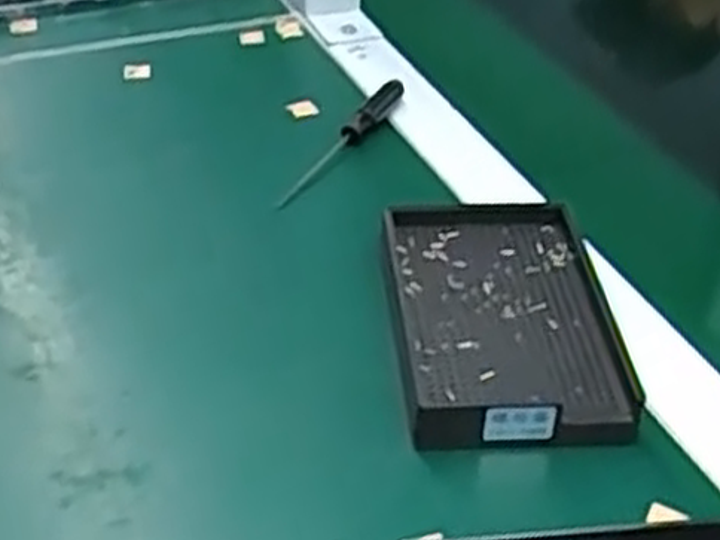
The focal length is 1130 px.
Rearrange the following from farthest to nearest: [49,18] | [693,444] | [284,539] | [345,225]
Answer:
[49,18] → [345,225] → [693,444] → [284,539]

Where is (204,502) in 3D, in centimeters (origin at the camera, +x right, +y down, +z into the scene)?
(-5.9, 8.8, 42.3)

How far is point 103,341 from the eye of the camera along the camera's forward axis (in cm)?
48.9

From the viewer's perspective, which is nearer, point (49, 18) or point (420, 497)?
point (420, 497)

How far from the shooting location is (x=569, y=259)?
0.528 m

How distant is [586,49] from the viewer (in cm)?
166.7

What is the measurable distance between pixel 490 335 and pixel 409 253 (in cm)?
6.3

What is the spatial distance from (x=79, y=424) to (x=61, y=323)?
2.62 inches

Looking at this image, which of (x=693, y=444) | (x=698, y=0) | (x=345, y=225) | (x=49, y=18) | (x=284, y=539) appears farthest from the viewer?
(x=698, y=0)

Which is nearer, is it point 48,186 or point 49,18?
point 48,186

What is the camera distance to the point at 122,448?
442 millimetres

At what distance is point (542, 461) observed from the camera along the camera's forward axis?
44.9cm

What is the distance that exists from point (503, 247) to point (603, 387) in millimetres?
96

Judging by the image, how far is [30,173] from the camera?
0.588 meters

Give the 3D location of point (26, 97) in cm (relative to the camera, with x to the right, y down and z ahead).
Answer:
(-19.8, -10.2, 66.0)

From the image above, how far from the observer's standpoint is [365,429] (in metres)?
0.458

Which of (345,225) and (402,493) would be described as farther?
(345,225)

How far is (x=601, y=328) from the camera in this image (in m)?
0.489

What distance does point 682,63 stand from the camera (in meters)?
1.678

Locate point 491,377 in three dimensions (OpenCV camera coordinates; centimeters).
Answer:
(5.4, 4.4, 46.5)

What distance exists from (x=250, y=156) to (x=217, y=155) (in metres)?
0.018

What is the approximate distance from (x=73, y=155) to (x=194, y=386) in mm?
196

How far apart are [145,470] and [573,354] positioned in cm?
18.3
